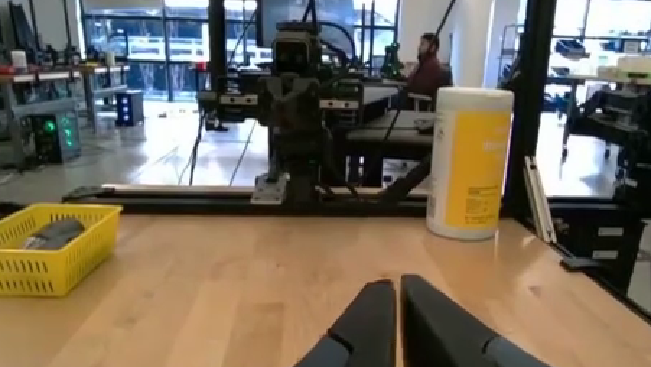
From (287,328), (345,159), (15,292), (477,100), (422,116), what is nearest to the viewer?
(287,328)

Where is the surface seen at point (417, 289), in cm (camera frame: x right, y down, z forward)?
(1.9, 2.2, 9.5)

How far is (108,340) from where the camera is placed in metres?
0.42

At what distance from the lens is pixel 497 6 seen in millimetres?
4871

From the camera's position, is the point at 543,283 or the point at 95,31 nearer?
the point at 543,283

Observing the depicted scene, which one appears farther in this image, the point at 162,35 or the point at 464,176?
the point at 162,35

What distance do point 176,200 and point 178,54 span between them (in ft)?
15.66

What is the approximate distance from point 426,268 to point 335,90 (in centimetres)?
24.7

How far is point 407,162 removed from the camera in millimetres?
1128

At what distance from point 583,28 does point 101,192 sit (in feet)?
17.19

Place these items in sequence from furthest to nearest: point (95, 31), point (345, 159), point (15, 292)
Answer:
point (95, 31), point (345, 159), point (15, 292)

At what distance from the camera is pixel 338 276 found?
553 mm

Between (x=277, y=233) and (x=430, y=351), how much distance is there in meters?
0.61

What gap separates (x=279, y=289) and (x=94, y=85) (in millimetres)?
5236

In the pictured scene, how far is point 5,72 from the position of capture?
3.78 m

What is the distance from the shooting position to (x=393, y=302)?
8.9 cm

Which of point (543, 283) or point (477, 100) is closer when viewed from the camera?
point (543, 283)

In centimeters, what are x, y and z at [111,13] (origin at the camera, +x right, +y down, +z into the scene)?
(-221.1, -175.7, 504.9)

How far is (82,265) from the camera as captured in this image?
52.8 cm

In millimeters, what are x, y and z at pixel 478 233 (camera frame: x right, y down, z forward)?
(221, 72, 662)

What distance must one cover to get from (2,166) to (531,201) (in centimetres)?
431.1

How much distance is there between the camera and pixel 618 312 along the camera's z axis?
1.540ft

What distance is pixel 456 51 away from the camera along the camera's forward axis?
5157mm
